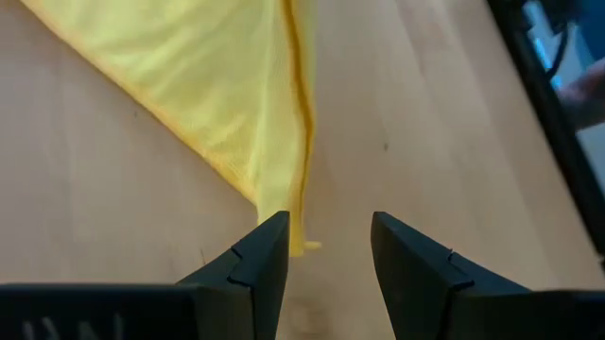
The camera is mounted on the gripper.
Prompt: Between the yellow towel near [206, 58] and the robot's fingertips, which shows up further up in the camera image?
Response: The yellow towel near [206, 58].

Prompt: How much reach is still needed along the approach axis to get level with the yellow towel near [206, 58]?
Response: ~12 cm.

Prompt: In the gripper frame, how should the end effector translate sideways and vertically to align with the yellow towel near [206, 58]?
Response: Left 7 cm, up 6 cm.

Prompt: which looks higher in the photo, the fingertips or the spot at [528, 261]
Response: The fingertips.

